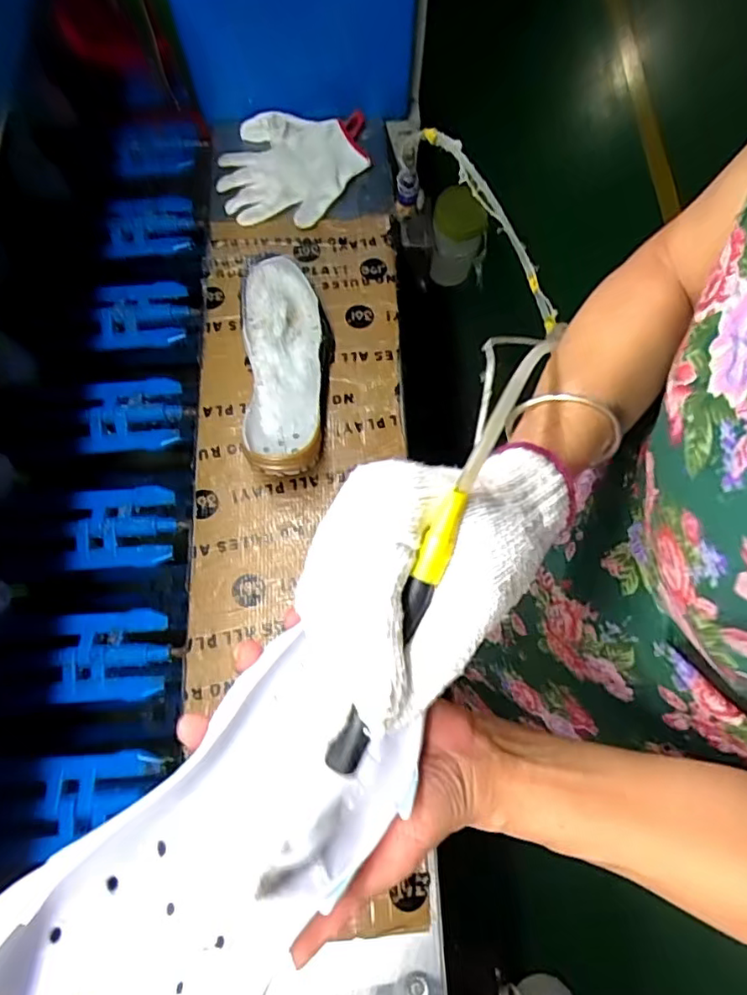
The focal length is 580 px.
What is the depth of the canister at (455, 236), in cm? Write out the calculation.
Opposite edges: (459, 185), (453, 287)
Physical size: about 15.2 cm
Size in the image = sqrt((459 - 453)^2 + (287 - 185)^2) = 102 px
Distance = focal length * physical size / size in the image = 580 * 15.2 / 102 = 86.4 cm
